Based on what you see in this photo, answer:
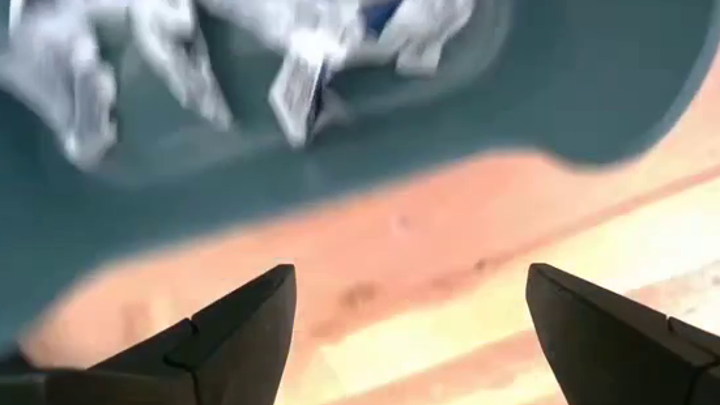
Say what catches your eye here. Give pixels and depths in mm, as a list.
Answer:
- teal bin (576, 82): 159 mm

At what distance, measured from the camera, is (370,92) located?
0.159m

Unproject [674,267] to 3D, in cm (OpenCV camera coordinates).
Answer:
(14.6, 3.0, 19.0)

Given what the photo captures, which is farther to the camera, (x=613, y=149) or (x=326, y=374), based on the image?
(x=326, y=374)

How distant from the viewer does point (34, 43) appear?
0.487ft

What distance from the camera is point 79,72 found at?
15.3cm

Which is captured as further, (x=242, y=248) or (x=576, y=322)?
(x=242, y=248)

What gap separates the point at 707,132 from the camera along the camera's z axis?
0.167m

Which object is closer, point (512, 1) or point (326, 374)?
point (512, 1)

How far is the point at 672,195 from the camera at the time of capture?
177 mm

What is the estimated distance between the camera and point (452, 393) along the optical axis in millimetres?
216

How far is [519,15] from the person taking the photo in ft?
0.492

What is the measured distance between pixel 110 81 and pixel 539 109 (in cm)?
16.1

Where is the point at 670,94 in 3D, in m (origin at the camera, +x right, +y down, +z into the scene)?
(0.122, -0.042, 0.161)

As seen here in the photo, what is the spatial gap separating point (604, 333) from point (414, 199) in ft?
0.349

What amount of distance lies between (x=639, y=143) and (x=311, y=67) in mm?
134

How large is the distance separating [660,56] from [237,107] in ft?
0.527

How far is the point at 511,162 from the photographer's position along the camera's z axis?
171 mm
